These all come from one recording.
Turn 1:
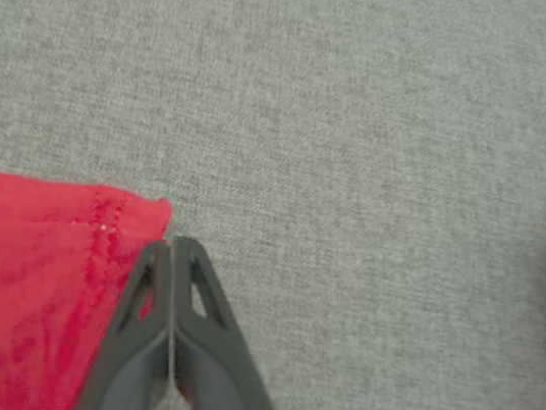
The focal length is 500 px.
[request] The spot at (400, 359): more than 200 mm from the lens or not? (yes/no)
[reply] No
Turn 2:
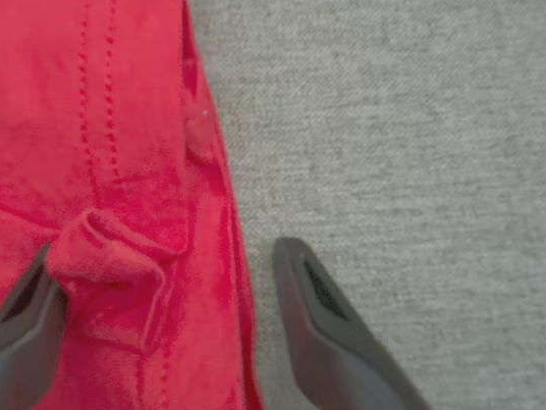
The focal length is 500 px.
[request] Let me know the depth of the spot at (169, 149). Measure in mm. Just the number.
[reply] 89
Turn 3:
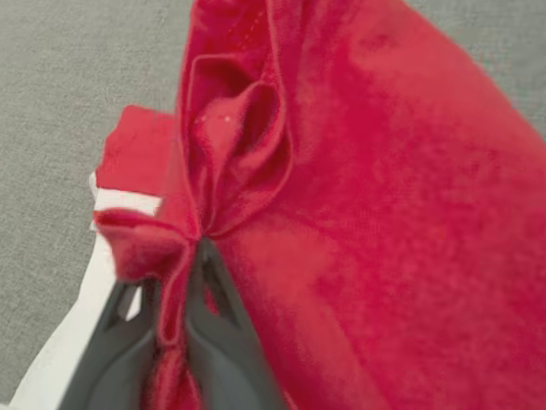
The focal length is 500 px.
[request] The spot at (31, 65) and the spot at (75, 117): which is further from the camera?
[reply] spot at (31, 65)
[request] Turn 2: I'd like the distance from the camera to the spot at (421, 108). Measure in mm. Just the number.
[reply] 120
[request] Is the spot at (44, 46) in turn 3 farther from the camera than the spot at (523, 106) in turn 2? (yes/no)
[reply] Yes
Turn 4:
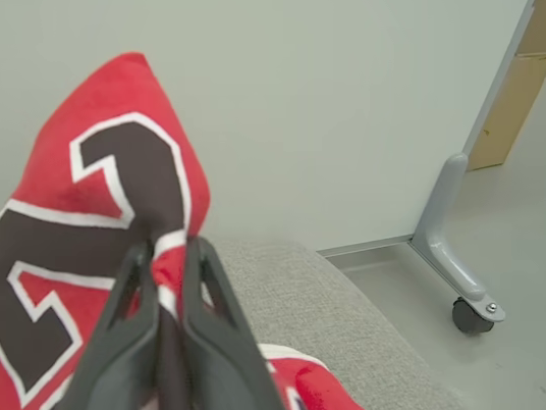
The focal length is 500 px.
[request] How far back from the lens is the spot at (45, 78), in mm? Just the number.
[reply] 516
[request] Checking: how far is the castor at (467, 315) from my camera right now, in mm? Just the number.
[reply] 879
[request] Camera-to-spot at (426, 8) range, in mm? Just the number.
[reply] 730
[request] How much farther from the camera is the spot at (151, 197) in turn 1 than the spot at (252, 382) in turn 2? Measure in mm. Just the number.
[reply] 28
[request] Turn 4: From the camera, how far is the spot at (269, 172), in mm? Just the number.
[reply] 754
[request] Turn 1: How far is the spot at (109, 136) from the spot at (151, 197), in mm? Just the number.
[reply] 20
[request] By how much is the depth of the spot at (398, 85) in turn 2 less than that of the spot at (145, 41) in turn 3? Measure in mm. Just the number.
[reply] 172
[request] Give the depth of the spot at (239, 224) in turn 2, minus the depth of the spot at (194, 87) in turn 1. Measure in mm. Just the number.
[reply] -37
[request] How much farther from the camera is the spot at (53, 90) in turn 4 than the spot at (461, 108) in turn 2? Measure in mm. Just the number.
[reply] 405
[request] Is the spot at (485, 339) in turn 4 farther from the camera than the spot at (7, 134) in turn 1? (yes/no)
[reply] Yes
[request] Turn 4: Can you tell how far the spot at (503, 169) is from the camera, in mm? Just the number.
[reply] 1409
